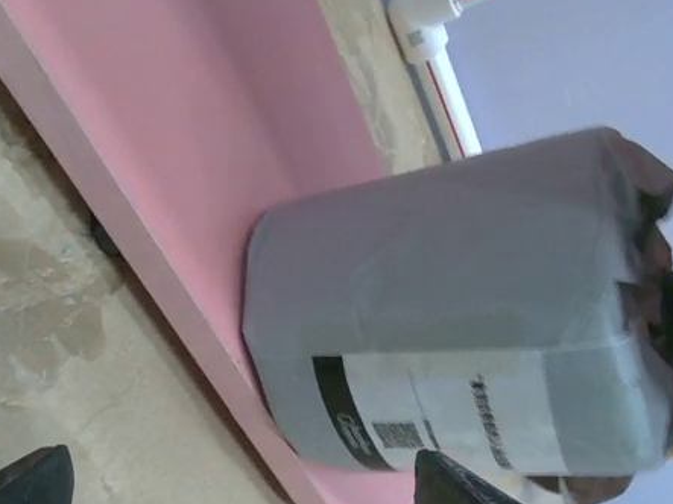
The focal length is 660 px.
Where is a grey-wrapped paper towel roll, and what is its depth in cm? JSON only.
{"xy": [471, 315], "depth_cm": 17.6}
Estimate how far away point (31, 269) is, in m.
0.188
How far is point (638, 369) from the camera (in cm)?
16.9
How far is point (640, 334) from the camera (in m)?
0.170
